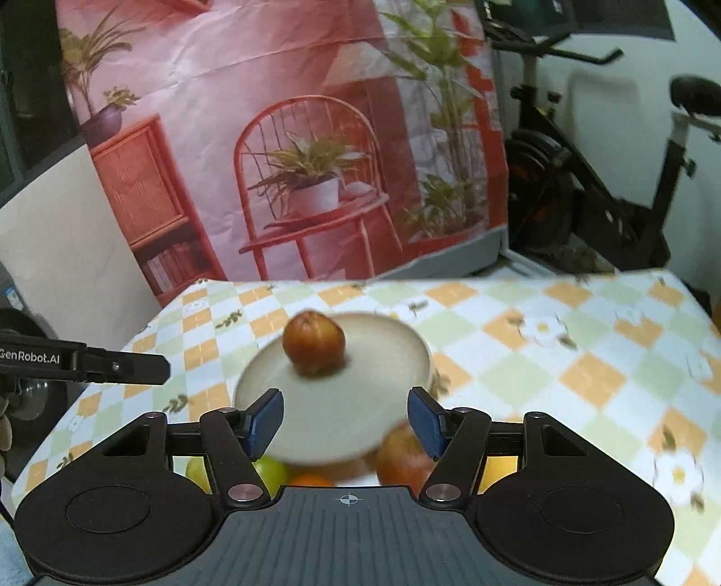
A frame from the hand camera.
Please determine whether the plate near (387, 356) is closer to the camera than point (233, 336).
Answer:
Yep.
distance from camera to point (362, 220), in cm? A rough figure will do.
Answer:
Estimated at 99 centimeters.
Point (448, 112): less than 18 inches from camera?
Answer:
Nope.
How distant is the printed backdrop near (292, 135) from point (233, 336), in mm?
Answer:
Just about 603 millimeters.
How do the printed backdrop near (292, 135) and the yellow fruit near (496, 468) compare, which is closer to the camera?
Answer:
Going with the yellow fruit.
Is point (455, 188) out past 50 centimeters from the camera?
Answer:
Yep.
